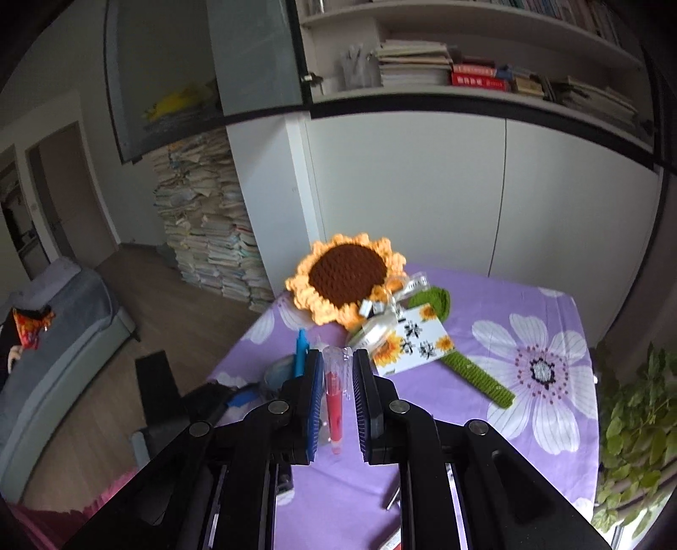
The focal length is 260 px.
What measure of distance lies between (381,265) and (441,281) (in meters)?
0.133

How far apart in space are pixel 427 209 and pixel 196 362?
43.50 inches

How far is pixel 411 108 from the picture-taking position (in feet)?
1.633

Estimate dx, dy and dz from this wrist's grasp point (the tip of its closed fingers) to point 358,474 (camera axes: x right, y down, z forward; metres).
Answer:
(0.023, 0.164, 0.101)

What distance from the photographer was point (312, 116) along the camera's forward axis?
0.608 metres

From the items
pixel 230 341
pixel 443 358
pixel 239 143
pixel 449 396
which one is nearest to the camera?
pixel 449 396

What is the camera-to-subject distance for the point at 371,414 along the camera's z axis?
0.073 m

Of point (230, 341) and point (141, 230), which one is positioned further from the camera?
point (141, 230)

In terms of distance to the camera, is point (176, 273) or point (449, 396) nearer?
point (449, 396)

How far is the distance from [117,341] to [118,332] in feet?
0.174

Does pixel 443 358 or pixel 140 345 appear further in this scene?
pixel 140 345

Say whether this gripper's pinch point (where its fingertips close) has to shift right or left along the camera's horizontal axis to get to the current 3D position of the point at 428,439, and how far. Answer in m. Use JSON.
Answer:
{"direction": "right", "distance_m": 0.025}

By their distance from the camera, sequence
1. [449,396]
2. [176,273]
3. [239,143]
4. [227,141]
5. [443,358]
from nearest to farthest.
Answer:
[449,396], [443,358], [239,143], [227,141], [176,273]

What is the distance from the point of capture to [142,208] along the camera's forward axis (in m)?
1.928

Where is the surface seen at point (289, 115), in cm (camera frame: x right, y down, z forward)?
(-12.3, -45.4, 56.7)

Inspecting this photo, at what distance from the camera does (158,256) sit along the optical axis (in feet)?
6.713

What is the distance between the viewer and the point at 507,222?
545 mm

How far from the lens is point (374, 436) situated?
68mm

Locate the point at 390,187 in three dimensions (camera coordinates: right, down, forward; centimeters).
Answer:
(14.3, -26.7, 63.7)

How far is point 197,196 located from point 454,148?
1.073 meters

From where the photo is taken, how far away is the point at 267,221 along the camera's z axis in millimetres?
811

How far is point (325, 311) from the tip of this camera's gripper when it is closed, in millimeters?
271

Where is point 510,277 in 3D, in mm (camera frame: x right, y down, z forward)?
(499, -33, 626)

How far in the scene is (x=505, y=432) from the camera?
0.230 m

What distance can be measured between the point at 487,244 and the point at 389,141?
371mm

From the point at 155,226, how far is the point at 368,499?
8.648 ft

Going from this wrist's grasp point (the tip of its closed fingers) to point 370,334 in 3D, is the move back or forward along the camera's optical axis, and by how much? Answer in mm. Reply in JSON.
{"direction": "forward", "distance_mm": 194}
